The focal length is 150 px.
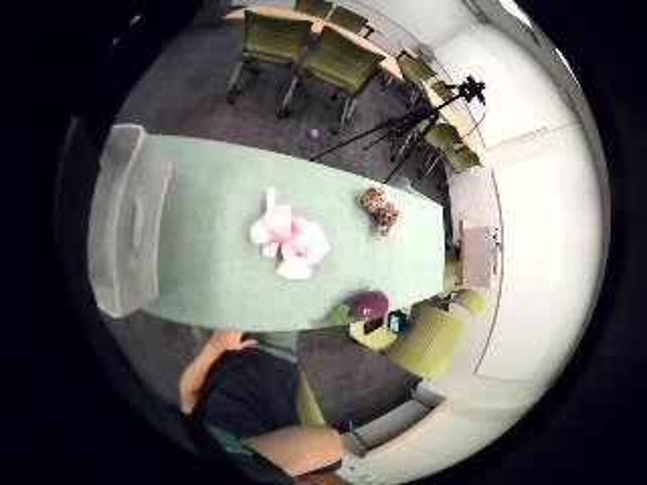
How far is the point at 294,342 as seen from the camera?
1.826 ft

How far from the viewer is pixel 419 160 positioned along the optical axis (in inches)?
71.68

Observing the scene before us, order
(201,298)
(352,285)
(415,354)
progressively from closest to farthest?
1. (201,298)
2. (352,285)
3. (415,354)

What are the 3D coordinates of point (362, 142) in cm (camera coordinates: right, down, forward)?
(35.7, -94.6, 142.3)

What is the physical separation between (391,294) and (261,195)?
51.9 centimetres

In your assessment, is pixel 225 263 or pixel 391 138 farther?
pixel 391 138

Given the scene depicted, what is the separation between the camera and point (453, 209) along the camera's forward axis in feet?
6.425

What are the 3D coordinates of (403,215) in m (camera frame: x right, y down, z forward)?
(0.288, -0.069, 0.551)

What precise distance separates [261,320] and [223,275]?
14.1 centimetres

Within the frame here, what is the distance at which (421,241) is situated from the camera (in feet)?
1.953

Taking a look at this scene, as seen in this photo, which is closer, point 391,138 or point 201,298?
point 201,298

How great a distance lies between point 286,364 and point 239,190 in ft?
1.885

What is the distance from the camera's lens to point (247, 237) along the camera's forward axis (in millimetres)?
324

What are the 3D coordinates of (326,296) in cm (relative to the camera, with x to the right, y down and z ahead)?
(-0.6, 17.1, 39.7)

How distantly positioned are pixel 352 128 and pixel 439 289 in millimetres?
1610

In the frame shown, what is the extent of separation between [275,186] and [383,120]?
2005 millimetres

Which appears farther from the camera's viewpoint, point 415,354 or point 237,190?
point 415,354

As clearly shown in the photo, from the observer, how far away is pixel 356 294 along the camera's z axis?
0.410 metres

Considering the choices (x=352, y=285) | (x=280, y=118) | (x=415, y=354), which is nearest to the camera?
(x=352, y=285)

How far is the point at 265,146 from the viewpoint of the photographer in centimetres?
103.4

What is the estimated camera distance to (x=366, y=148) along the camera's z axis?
1.361 metres

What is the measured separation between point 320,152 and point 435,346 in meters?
1.679

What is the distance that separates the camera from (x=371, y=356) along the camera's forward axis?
130.2cm
